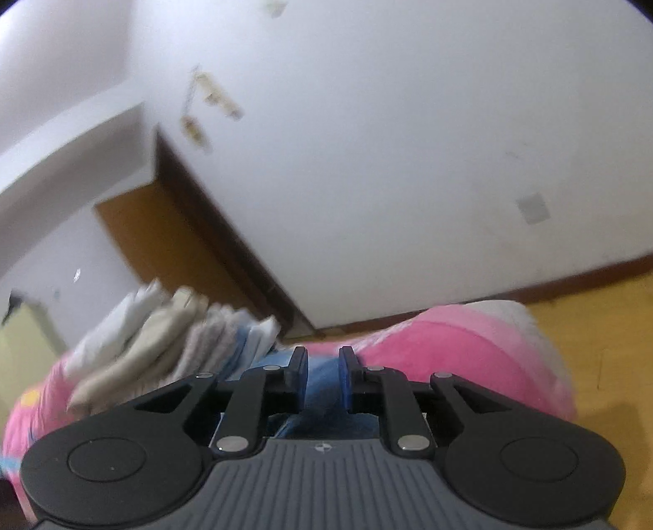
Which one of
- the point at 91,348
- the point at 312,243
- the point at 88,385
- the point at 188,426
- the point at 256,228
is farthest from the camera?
the point at 256,228

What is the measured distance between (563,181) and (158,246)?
2750 millimetres

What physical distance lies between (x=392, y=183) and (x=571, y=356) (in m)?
0.817

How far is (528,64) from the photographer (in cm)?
53.1

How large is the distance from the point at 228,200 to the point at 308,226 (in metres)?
0.734

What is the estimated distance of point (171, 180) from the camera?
95.06 inches

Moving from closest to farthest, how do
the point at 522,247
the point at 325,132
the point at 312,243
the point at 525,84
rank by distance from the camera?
the point at 525,84, the point at 522,247, the point at 325,132, the point at 312,243

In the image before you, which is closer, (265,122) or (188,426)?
(188,426)

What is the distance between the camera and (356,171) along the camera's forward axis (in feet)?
3.748

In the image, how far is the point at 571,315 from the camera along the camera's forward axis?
70.7 centimetres

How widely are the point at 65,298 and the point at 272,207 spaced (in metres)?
2.068

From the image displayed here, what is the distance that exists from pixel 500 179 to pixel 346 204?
2.148 feet

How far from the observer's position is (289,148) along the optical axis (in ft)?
4.235

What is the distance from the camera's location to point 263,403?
7.4cm

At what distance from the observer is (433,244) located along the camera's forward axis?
1.106 metres

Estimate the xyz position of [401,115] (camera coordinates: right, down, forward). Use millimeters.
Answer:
(236, -476, 876)

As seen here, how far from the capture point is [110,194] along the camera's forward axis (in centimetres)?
234.3

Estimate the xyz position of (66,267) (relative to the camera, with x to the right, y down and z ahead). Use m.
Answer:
(-2.289, -0.015, 2.014)

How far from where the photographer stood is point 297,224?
159.8cm

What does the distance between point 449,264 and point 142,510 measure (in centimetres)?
118.3

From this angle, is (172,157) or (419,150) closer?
(419,150)

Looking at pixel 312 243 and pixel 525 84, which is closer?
pixel 525 84

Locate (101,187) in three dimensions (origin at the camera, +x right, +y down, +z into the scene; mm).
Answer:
(-2123, -772, 2299)
